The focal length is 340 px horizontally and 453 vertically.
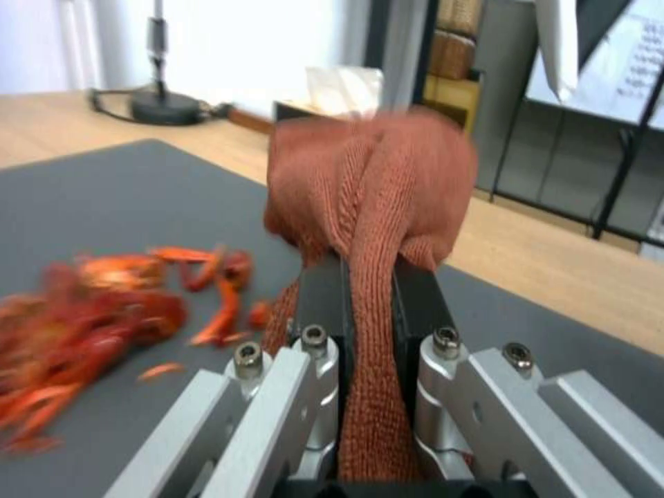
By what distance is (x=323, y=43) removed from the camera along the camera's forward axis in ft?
2.700

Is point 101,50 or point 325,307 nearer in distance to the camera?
point 325,307

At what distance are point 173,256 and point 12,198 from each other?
0.217 meters

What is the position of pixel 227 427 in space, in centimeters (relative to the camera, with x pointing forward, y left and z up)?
(7.7, 2.4, -3.1)

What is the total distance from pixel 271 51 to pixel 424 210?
2.198 ft

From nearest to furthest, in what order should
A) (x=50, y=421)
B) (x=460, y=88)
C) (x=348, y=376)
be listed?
1. (x=348, y=376)
2. (x=50, y=421)
3. (x=460, y=88)

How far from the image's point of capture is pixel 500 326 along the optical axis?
0.330 m

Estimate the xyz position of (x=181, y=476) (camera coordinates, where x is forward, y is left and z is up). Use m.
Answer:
(0.064, 0.029, -0.032)

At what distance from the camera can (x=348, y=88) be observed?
52.3cm

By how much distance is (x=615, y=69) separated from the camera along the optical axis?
1.623 m

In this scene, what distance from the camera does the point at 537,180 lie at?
2180 mm

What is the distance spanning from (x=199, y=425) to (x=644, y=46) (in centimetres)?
219.7

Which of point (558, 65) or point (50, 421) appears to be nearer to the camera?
point (50, 421)

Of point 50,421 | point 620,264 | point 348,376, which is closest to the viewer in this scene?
point 348,376

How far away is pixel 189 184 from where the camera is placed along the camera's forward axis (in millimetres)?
472

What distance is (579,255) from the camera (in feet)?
1.584

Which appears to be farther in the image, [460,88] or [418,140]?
[460,88]

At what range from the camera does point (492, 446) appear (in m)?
0.071

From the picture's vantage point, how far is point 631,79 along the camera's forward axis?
160.3 cm

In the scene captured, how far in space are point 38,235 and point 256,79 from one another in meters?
0.494

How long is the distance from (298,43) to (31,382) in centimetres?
69.5

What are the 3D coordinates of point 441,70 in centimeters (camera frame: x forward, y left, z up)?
(196.5, -63.4, 78.6)

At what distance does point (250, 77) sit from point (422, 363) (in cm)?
75.0
